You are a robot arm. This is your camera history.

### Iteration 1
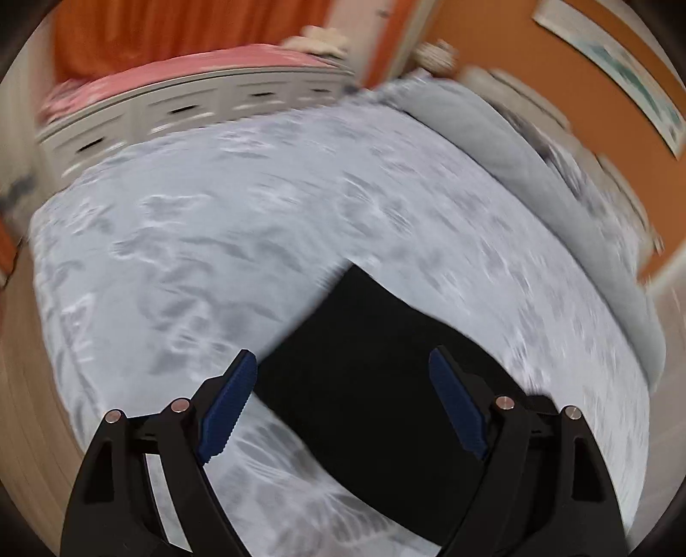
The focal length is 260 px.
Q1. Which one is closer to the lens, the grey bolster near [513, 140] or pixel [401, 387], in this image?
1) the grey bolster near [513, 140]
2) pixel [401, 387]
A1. 2

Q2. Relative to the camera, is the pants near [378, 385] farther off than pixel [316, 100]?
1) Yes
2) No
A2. 2

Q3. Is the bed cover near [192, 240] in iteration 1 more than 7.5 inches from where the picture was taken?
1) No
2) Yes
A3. 2

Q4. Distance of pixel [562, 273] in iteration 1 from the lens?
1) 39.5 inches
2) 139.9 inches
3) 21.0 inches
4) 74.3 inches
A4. 3


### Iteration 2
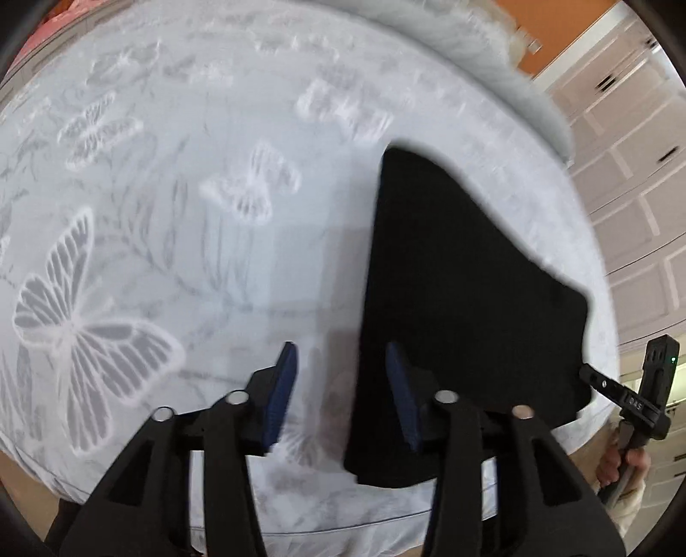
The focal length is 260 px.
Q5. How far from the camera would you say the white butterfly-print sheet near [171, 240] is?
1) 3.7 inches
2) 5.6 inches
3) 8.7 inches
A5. 2

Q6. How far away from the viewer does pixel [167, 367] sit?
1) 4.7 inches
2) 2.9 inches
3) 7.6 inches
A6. 1

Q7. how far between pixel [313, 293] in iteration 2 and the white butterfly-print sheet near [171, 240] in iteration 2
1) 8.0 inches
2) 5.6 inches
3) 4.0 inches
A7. 3

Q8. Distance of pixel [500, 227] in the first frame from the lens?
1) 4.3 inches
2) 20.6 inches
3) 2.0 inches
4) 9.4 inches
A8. 2

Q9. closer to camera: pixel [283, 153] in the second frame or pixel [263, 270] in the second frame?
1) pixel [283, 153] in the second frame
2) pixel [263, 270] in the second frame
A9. 2

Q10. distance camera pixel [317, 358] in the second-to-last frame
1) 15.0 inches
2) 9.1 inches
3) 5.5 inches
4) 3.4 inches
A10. 2

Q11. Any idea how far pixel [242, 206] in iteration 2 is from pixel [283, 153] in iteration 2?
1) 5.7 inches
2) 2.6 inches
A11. 2

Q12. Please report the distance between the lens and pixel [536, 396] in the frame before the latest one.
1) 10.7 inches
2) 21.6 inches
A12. 1

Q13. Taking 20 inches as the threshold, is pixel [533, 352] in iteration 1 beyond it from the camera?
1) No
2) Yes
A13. 1

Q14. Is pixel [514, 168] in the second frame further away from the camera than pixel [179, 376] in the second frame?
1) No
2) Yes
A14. 2

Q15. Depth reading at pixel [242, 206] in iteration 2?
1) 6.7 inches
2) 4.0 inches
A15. 1

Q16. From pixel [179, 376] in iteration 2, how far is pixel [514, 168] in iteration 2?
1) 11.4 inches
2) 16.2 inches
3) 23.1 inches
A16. 3

